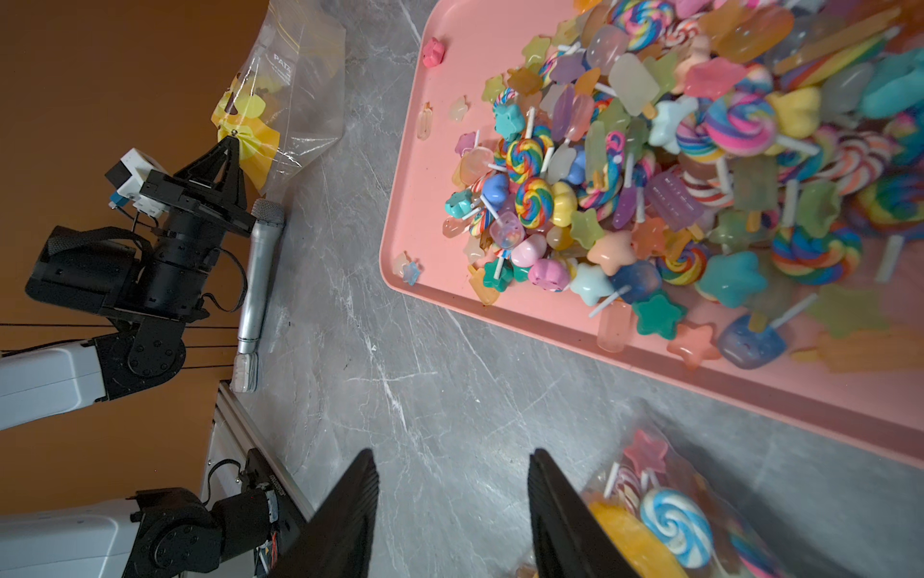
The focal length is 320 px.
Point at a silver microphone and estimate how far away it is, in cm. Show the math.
Position in the image: (267, 211)
Edge pixels: (247, 391), (269, 200)
Apparent span = √((269 - 247)² + (391 - 200)²) = 192 px
Physical span ≈ 28.5 cm
Depth = focal length · physical span / apparent span = 320 · 28.5 / 192 = 47.5 cm
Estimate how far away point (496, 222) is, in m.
0.219
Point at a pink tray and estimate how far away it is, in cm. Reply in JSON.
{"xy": [787, 396], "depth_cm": 14.2}
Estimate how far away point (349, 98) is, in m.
0.435
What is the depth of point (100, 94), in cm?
46.9
